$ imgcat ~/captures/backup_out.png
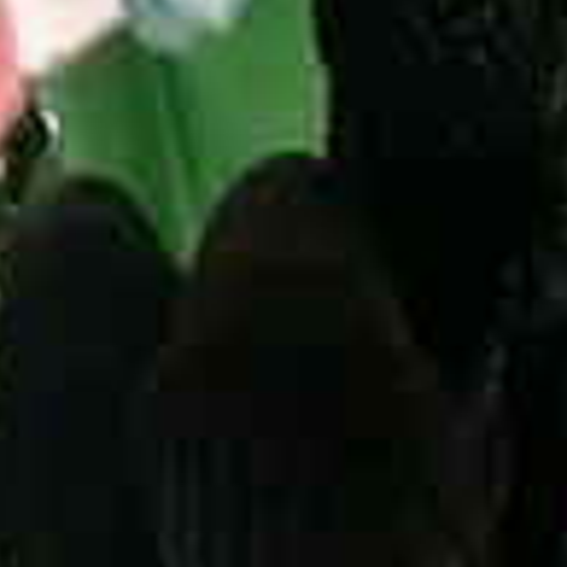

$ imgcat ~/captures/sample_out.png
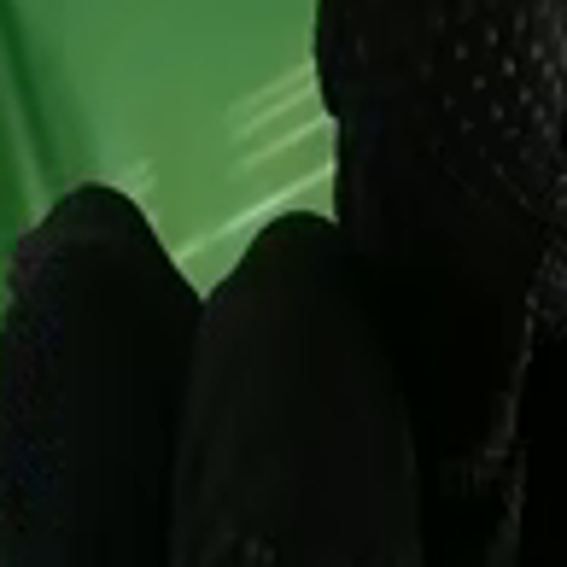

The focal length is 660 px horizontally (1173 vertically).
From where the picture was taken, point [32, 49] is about 1.3 m away.
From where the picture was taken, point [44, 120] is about 1.4 m away.
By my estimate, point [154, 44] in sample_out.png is 1.3 m from the camera.
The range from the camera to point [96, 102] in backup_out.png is 1.5 m.
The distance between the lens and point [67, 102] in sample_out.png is 1.4 m.
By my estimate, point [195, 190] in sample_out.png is 1.4 m from the camera.
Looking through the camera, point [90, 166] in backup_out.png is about 1.5 m away.
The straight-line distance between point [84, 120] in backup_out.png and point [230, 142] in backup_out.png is 0.3 m.
